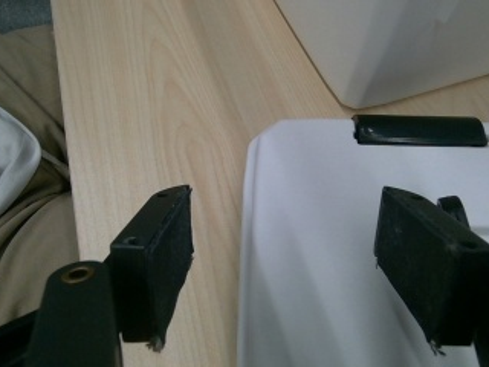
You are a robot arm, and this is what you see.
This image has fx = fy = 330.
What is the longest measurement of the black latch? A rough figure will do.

7 centimeters.

